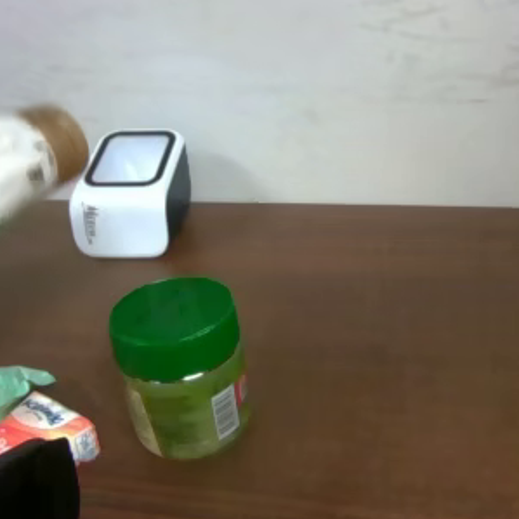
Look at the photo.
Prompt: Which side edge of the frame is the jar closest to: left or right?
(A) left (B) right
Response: A

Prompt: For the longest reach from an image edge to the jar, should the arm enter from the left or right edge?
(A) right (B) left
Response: A

